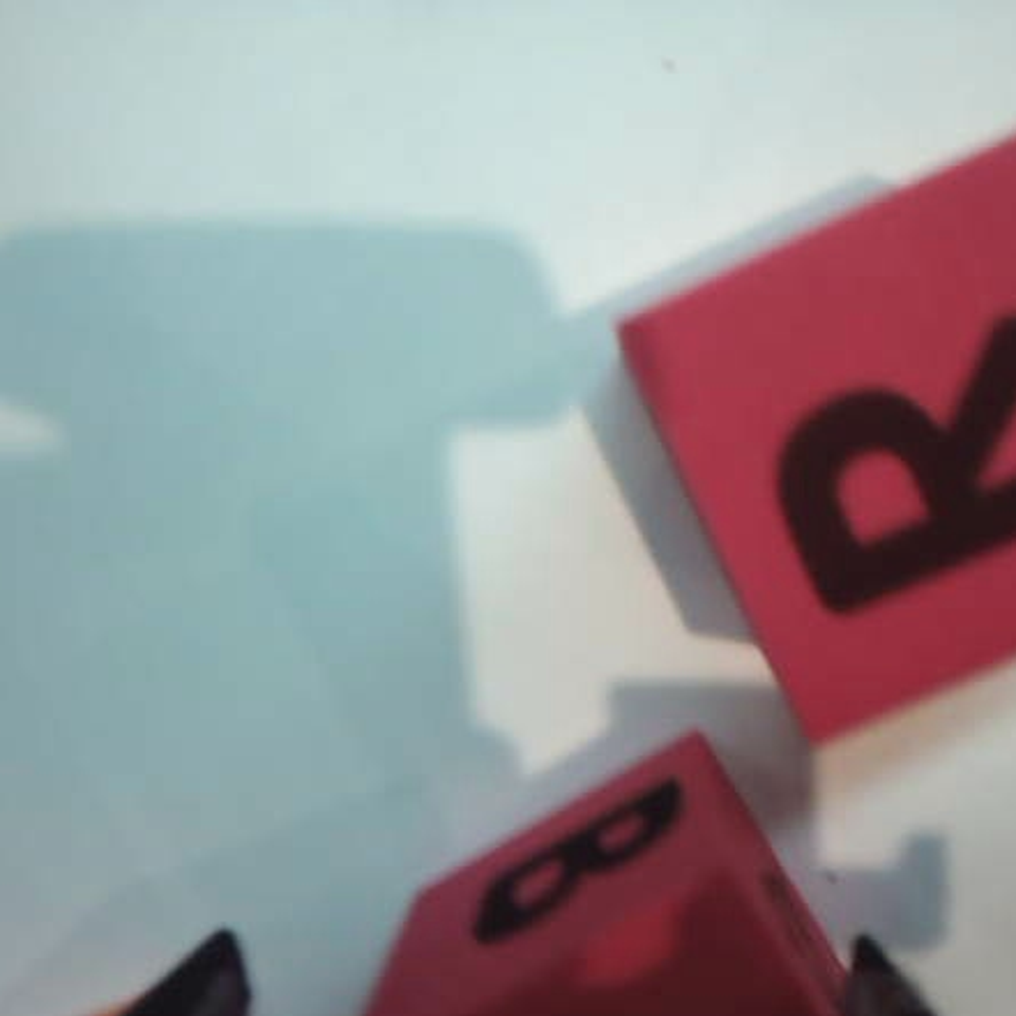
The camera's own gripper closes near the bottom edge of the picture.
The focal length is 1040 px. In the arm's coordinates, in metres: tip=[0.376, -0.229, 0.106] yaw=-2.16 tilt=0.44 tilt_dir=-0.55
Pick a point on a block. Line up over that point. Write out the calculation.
Block: at (929, 415)
Where the gripper would land: (563, 882)
Offset right in the picture ≈ 0.036 m
Offset up in the picture ≈ 0.052 m
Picture right, in the arm's axes = (cos(yaw), sin(yaw)) = (cos(-2.16), sin(-2.16)) = (-0.556, -0.831)
Picture up, in the arm's axes = (-sin(yaw), cos(yaw)) = (0.831, -0.556)
Move = offset right × picture right + offset up × picture up = 0.036 × (-0.556, -0.831) + 0.052 × (0.831, -0.556) = (0.023, -0.059) m
Target = tip + move = (0.376, -0.229) + (0.023, -0.059) = (0.399, -0.288) m
Length of the move = √(0.023² + (-0.059)²) = 0.063 m
Lined up to begin with (within 0.02 m)? 0.063 ≥ 0.02, so no
